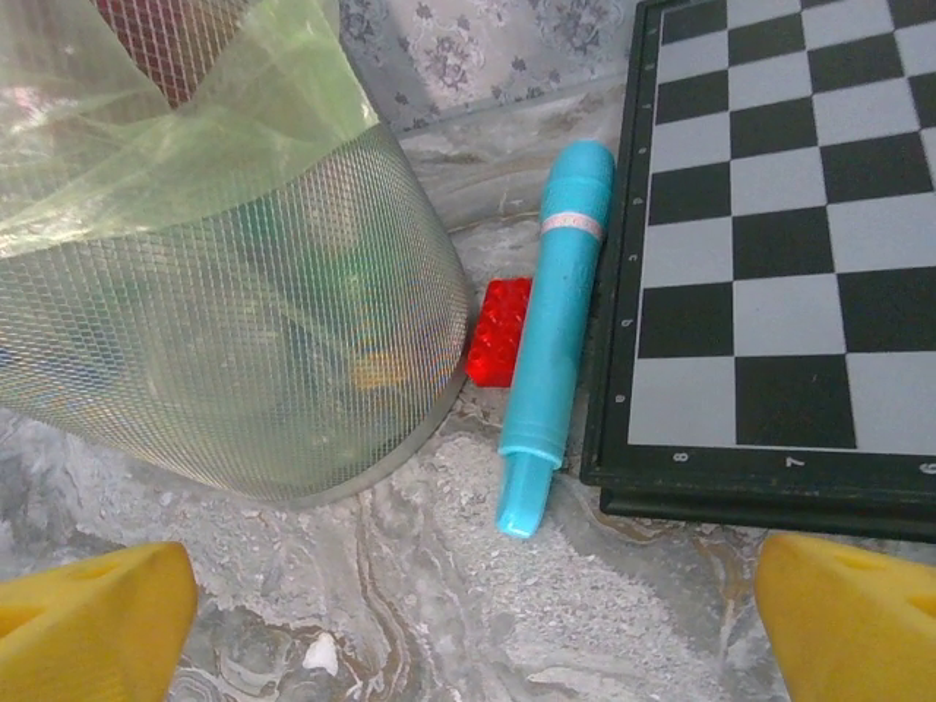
With the teal tube near (556, 322) as the goal, is the required motion of the checkerboard near (790, 249) to the left or to the right in the image?
Answer: left
Seen from the camera, does the bin near (220, 337) have to move closer or farther to get over to the small red block near (502, 332)?
Answer: farther
Horizontally in the image, is the checkerboard near (790, 249) on the left or the right of the bin near (220, 337)?
Answer: right
